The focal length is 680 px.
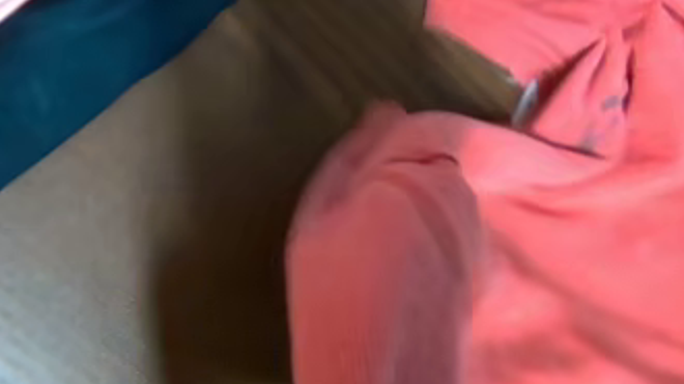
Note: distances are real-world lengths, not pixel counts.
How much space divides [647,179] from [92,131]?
28.4 centimetres

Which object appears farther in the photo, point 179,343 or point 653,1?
point 653,1

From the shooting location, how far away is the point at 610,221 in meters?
0.357

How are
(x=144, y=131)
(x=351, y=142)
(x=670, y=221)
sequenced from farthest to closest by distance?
(x=670, y=221) > (x=351, y=142) > (x=144, y=131)

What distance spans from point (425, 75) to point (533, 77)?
62 mm

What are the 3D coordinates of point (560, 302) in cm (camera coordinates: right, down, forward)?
(11.2, 5.6, 34.1)

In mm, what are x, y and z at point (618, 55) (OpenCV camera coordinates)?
(150, -74, 368)

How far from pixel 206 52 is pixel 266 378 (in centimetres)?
14.9

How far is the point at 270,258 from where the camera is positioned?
0.309m

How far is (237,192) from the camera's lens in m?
0.306

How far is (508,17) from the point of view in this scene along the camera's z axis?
35.6 cm

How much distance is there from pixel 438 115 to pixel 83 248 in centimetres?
17.4

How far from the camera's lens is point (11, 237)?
0.270m

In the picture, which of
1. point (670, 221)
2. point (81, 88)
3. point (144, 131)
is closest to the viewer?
point (81, 88)

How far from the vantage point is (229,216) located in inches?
11.93

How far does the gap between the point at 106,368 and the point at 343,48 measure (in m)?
0.182

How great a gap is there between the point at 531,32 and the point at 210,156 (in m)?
0.181

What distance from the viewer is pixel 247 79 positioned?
0.313 meters

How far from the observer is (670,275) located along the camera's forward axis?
1.218ft

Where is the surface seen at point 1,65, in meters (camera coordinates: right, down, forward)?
(-0.123, -0.045, 0.246)

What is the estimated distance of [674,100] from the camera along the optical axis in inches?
14.69

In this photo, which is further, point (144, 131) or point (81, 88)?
point (144, 131)

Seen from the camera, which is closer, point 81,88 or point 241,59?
point 81,88
